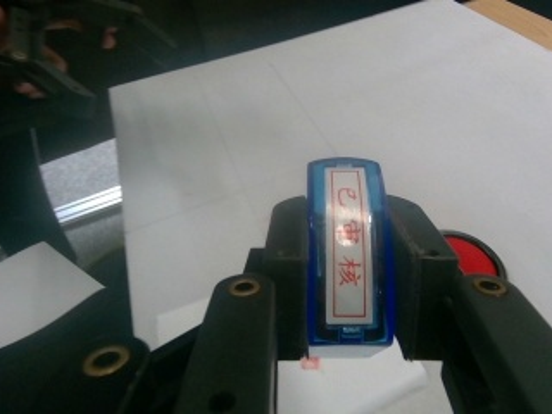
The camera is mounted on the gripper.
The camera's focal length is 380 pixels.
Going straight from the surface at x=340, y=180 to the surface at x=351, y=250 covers 19 millimeters.
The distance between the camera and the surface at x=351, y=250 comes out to 87 millimeters.
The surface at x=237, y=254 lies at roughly 295 millimeters from the camera.
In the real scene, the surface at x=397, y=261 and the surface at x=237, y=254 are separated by 222 millimeters, point to point.
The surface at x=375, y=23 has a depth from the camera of 510 millimeters.
